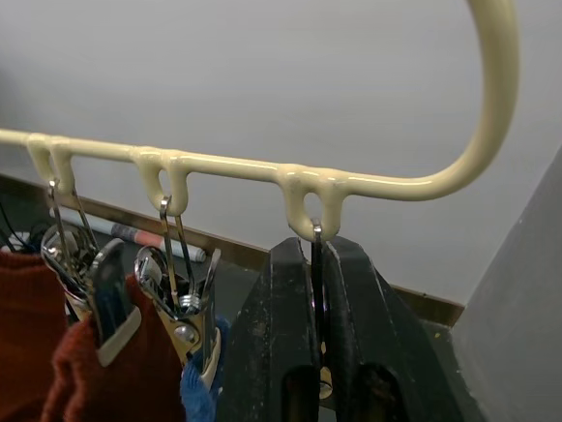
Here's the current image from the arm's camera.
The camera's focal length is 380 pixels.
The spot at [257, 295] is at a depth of 7.4 cm.
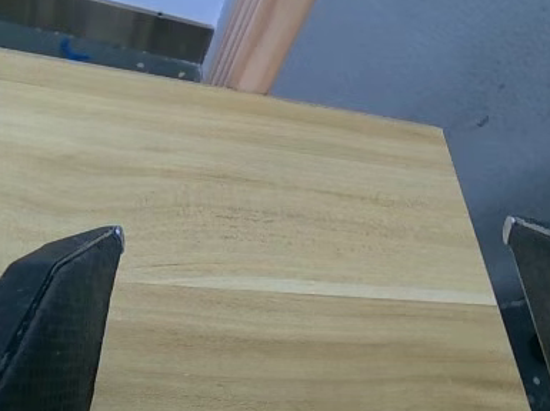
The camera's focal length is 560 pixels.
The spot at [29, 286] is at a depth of 7.3 cm.
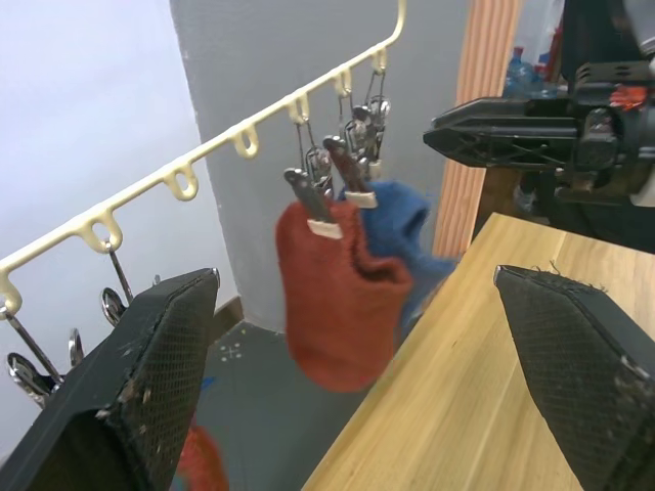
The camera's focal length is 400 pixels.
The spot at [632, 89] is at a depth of 17.0 cm.
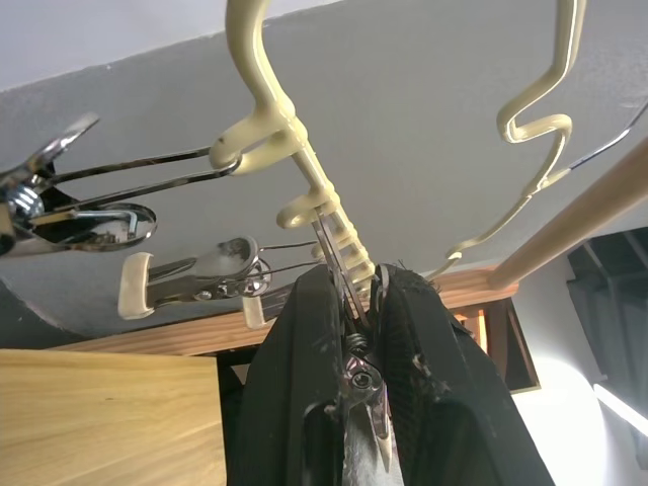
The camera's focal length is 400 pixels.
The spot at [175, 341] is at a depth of 53.7 cm.
